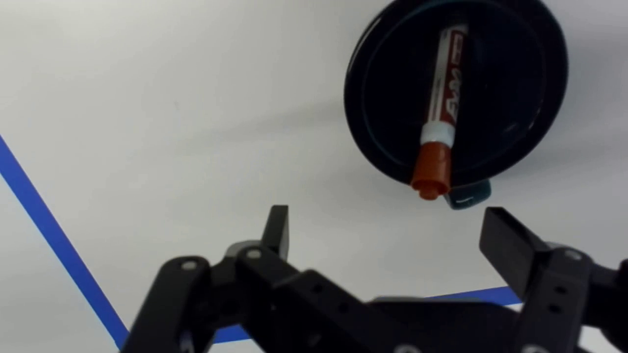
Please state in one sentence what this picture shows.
The picture shows a red and white marker resting on a dark round dish on a white surface, with black gripper fingers at the lower edge.

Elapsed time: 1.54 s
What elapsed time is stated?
1.54 s

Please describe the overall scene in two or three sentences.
The scene is viewed from above and shows a white surface marked with blue lines. A dark, round dish near the top of the view holds a marker with a white and red body and a reddish-orange cap. Parts of a black gripper are visible along the bottom of the view.

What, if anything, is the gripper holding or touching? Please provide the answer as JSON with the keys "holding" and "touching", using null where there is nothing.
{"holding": null, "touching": null}

Which is farther away in this picture, the point at (x=81, y=19) or the marker at pixel (x=444, y=93)?
the point at (x=81, y=19)

